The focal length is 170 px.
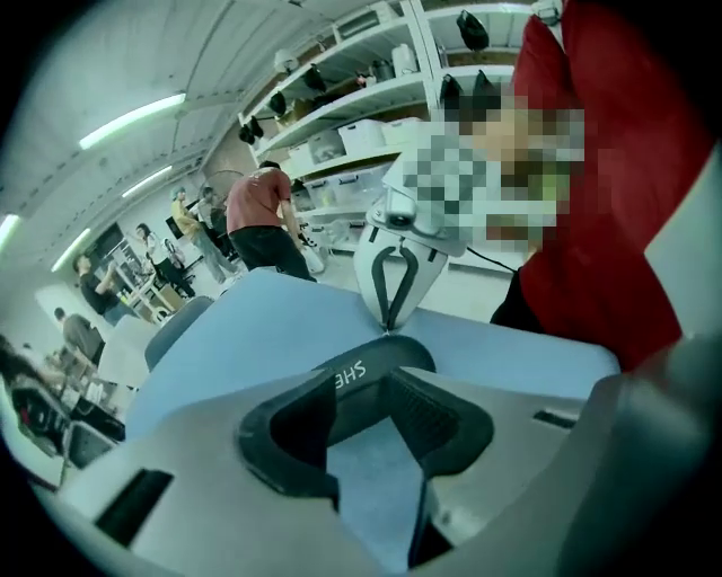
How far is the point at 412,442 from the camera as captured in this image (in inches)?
3.30

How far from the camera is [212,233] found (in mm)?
2389

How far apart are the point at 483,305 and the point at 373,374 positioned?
129.7cm

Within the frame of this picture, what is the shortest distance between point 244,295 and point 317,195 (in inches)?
60.16

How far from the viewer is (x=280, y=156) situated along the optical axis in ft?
5.632

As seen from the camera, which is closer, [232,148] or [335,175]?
[335,175]

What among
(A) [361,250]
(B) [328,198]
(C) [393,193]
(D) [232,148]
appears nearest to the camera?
(C) [393,193]

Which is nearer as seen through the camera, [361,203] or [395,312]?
[395,312]

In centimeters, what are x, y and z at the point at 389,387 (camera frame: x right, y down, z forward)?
(1.9, 7.0, 10.7)

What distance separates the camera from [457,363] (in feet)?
0.543

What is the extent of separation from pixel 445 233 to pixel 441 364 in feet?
0.455

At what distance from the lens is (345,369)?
4.80 inches

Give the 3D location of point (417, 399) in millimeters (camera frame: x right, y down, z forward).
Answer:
(30, 60, 79)

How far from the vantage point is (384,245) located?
0.543 feet

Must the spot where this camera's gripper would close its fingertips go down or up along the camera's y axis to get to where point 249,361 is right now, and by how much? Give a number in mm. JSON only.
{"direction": "down", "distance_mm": 65}

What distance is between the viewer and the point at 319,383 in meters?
0.088

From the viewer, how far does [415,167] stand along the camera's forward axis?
0.112 m

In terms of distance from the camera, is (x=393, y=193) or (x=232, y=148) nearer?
(x=393, y=193)

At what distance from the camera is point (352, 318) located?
24.9 centimetres

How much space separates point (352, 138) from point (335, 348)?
1.419 m

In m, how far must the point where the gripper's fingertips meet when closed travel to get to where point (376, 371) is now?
0.015

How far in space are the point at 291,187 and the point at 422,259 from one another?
6.617ft

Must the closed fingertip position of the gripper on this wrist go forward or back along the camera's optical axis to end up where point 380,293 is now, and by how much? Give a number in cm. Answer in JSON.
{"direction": "forward", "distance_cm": 6.9}

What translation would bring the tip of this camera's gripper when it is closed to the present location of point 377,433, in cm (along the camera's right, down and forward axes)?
(0.7, 9.1, 2.6)

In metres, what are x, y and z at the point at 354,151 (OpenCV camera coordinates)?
(-0.052, -1.019, 1.087)

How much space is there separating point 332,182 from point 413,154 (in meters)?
1.510

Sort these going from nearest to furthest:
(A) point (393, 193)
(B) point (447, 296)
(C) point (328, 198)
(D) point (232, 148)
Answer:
(A) point (393, 193) → (B) point (447, 296) → (C) point (328, 198) → (D) point (232, 148)
